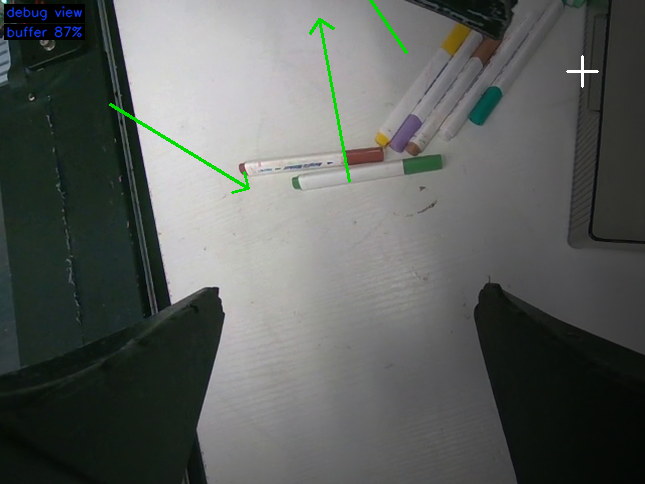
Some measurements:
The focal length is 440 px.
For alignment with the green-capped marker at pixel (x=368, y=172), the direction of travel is right.
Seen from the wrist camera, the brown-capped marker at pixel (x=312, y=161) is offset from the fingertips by 3.2 centimeters to the left.
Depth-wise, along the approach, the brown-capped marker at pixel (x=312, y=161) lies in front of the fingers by 20.8 centimeters.
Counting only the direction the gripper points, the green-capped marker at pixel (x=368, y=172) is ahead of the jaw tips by 19.0 centimeters.
